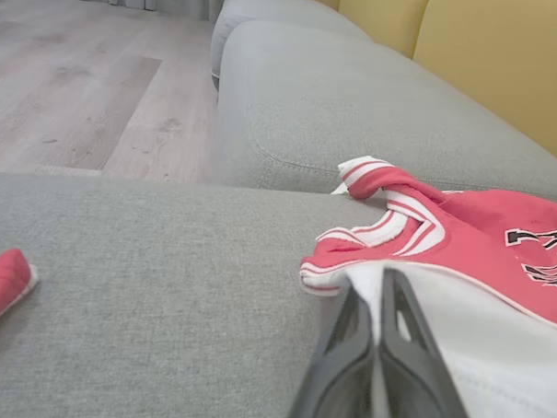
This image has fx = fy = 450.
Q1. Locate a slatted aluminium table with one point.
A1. No slatted aluminium table in this image

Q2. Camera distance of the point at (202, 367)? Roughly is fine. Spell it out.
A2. Nineteen centimetres

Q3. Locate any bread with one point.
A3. Not in this picture

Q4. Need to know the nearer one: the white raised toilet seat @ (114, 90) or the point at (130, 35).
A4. Can't see any white raised toilet seat

